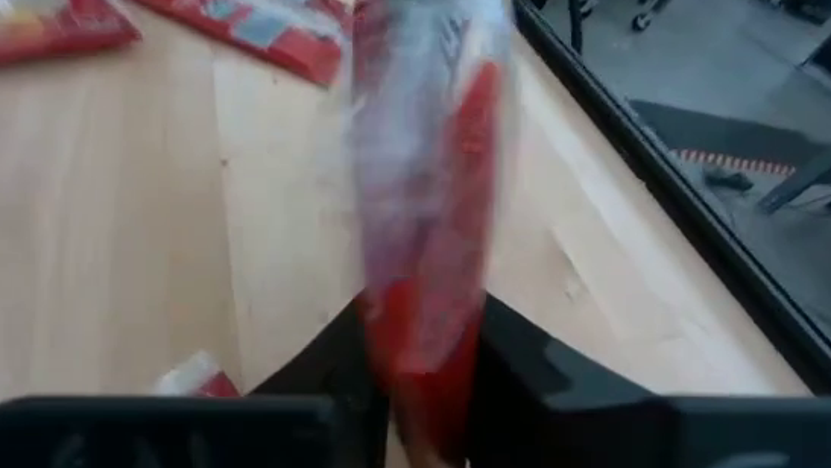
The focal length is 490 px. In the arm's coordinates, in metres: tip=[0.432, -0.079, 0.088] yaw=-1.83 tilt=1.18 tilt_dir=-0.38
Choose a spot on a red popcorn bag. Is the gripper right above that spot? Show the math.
Red popcorn bag: pixel (262, 12)
Spot straight below the gripper: (327, 445)
Offset right in the picture ≈ -0.066 m
Offset up in the picture ≈ 0.270 m
Picture right, in the arm's axes = (cos(yaw), sin(yaw)) = (cos(-1.83), sin(-1.83)) = (-0.256, -0.967)
Picture up, in the arm's axes = (-sin(yaw), cos(yaw)) = (0.967, -0.256)
Move = offset right × picture right + offset up × picture up = -0.066 × (-0.256, -0.967) + 0.270 × (0.967, -0.256) = (0.278, -0.005) m
Goal = tip + move = (0.432, -0.079) + (0.278, -0.005) = (0.710, -0.084) m
Length of the move = √(0.278² + (-0.005)²) = 0.278 m
Lined up (within 0.02 m)? 0.278 ≥ 0.02, so no
